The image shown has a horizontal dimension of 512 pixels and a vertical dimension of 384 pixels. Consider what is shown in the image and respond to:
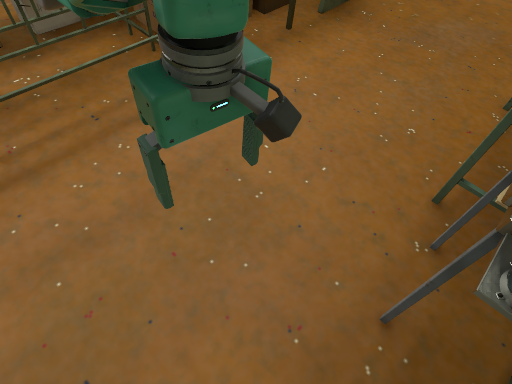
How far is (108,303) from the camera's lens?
1398mm

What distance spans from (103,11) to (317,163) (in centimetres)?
168.2

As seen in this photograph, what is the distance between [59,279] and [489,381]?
1.848 meters

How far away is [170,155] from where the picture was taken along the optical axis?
1917 millimetres

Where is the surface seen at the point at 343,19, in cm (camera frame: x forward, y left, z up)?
(307.2, -81.7, 161.1)

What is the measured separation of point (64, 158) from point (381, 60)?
96.00 inches

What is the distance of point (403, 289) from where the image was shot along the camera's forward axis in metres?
1.534

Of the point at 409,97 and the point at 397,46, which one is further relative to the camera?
the point at 397,46

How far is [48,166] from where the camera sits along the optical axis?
1.804 metres

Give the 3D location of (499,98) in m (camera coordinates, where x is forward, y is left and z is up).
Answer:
(2.504, -1.853, 0.712)

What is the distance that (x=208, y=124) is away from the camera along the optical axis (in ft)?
0.937

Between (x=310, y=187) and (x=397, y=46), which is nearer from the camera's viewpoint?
(x=310, y=187)

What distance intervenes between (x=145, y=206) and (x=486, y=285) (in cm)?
146.1

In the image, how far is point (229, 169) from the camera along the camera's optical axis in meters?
1.888

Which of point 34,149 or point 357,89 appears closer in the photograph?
point 34,149

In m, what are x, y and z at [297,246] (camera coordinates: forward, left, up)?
(1.626, -0.205, -0.269)

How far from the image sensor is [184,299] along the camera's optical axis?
143.2cm

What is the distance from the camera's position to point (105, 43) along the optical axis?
254.8 cm

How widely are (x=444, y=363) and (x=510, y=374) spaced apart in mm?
271

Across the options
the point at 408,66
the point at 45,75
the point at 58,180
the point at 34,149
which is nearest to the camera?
the point at 58,180

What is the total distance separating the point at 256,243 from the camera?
5.313 feet

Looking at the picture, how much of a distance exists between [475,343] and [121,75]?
256.8 cm

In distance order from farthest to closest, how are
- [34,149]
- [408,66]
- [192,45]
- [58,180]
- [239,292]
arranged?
[408,66]
[34,149]
[58,180]
[239,292]
[192,45]
